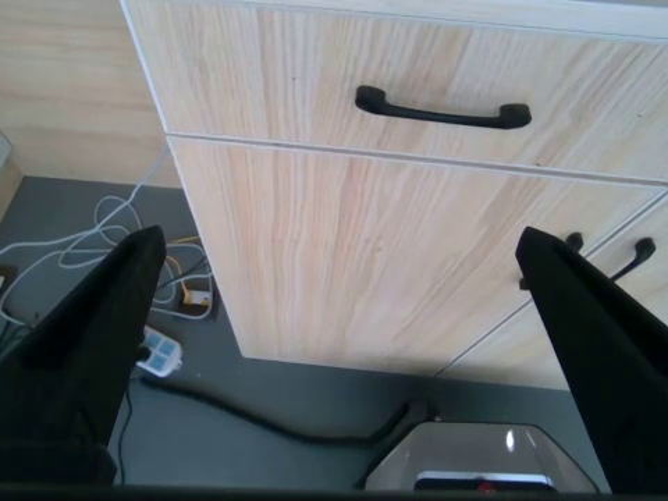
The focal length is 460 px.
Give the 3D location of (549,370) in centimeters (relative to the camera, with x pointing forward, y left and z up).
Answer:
(91.9, -41.4, -23.2)

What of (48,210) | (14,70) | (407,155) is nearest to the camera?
(407,155)

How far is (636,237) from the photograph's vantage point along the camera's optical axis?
48.9cm

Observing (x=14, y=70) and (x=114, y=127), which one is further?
(x=114, y=127)

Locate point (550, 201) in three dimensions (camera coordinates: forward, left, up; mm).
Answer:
(444, -200, 46)

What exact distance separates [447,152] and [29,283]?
1.047m

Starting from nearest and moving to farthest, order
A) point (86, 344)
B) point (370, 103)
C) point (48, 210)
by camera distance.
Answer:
point (86, 344), point (370, 103), point (48, 210)

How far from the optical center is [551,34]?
0.970ft

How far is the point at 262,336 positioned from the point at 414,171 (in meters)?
0.527

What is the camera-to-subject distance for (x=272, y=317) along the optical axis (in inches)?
30.07

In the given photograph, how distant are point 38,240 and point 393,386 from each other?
0.908m

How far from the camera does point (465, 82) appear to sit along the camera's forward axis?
0.332 meters

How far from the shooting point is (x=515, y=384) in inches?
40.40

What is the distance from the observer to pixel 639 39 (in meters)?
0.297

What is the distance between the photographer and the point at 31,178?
46.20 inches

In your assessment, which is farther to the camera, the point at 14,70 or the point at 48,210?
the point at 48,210

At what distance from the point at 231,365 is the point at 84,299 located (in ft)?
3.207

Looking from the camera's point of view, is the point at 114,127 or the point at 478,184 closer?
the point at 478,184

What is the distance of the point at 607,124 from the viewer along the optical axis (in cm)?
35.9

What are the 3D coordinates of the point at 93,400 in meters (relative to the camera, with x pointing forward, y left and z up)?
(0.085, 0.045, -0.028)

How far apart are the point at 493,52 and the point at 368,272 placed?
33.1cm

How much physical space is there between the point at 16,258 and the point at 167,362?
46.3cm

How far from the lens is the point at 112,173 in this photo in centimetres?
115.4
